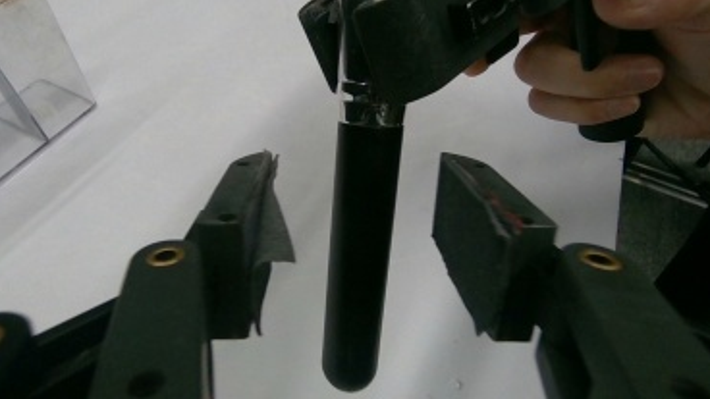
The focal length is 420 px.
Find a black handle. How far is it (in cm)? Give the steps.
Location: (369, 145)
Opposite edges: (331, 256), (387, 260)
Size in the image = sqrt((387 - 331)**2 + (260 - 256)**2) = 56 px
Physical size ~ 1.4 cm
Depth = focal length * physical size / size in the image = 420 * 1.4 / 56 = 10.5 cm
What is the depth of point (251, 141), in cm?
27.0
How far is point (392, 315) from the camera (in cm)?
20.0
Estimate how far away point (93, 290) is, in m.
0.20
